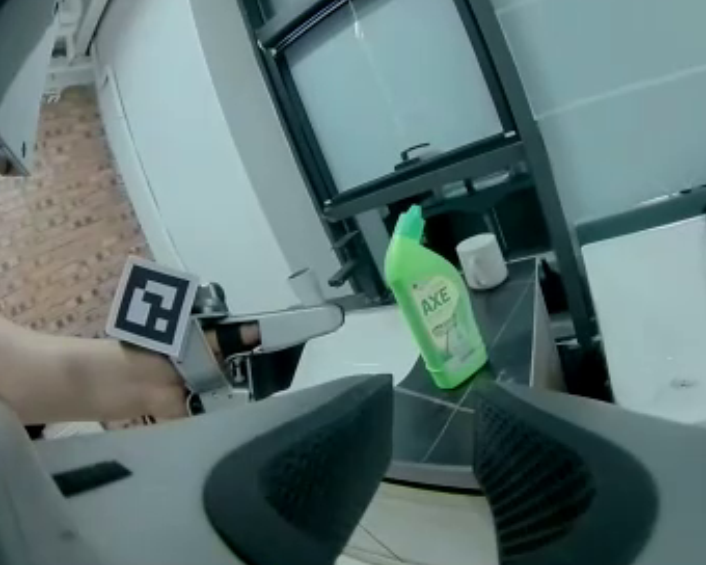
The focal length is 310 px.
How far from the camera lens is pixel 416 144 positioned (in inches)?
43.36

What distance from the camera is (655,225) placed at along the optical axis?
2.396ft

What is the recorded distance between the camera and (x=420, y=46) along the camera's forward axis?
2.970ft

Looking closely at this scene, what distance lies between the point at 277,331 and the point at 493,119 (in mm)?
1014

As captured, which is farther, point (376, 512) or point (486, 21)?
point (486, 21)

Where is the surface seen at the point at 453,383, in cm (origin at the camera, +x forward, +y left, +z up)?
(39.3, -12.6, -13.5)

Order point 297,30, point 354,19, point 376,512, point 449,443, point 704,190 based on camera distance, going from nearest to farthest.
1. point 449,443
2. point 376,512
3. point 704,190
4. point 354,19
5. point 297,30

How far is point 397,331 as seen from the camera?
631 millimetres

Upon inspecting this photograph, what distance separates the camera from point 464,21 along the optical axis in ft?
2.491

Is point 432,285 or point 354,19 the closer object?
point 432,285

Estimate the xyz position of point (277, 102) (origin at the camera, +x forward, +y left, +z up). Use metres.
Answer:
(1.266, 0.368, 0.768)

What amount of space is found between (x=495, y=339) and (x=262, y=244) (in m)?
1.056

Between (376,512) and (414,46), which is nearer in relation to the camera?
(376,512)

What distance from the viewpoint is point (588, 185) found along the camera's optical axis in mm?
842

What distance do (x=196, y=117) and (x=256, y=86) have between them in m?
0.285

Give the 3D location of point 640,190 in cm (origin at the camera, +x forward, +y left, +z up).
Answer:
(74.2, -96.7, 28.9)

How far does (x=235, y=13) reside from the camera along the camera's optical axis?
1.120 meters

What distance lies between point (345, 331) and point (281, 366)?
1.450 feet

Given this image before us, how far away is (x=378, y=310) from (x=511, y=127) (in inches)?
28.68

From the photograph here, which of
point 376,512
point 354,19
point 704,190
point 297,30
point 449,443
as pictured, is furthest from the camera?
point 297,30

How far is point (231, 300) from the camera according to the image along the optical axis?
1.665 metres

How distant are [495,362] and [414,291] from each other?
161 millimetres

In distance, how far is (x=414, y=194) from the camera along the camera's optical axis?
3.691 feet
